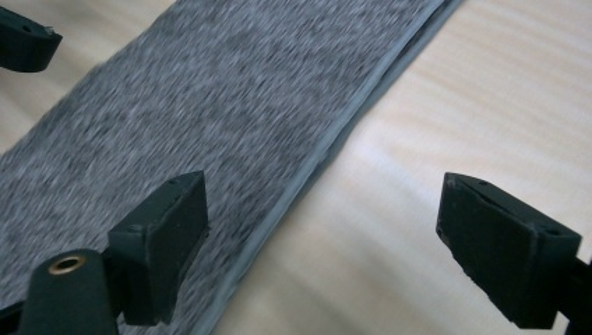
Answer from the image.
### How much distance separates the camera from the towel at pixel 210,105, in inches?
~6.1 inches

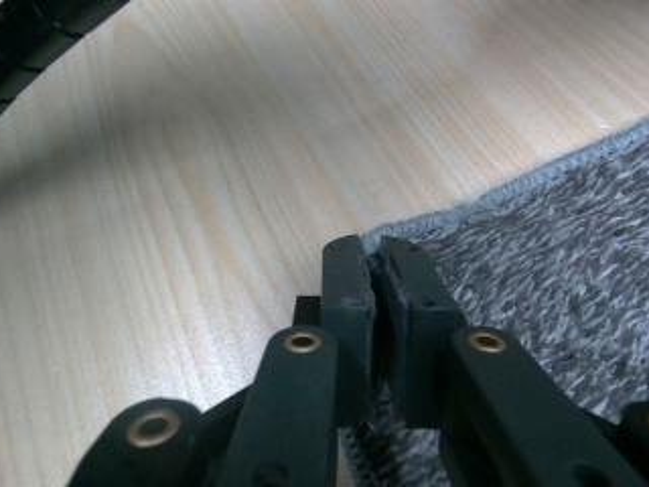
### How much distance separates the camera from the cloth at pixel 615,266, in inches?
~3.8 inches

